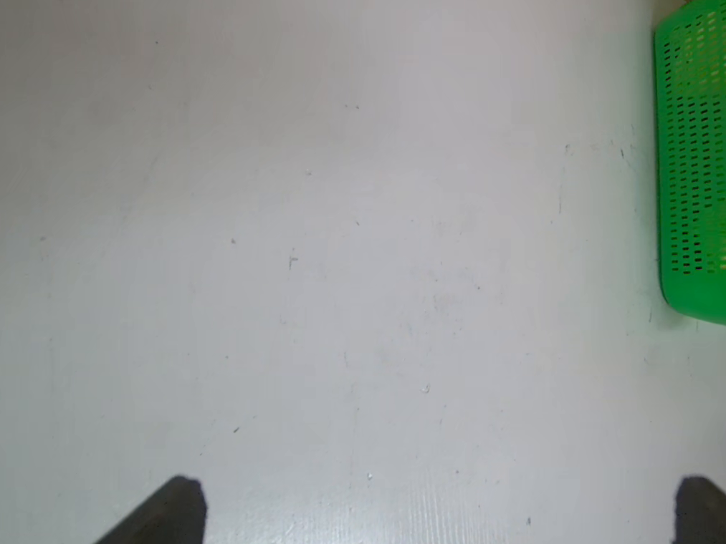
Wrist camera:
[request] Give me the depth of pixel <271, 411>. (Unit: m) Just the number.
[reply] 0.231
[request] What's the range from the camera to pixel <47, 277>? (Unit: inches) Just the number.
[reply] 7.4
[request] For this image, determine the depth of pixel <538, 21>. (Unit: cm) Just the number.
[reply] 35.6
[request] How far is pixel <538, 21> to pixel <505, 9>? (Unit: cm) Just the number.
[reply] 4.3
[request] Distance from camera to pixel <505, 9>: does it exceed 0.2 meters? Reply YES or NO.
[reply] YES
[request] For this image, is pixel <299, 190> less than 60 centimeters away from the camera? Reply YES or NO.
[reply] YES
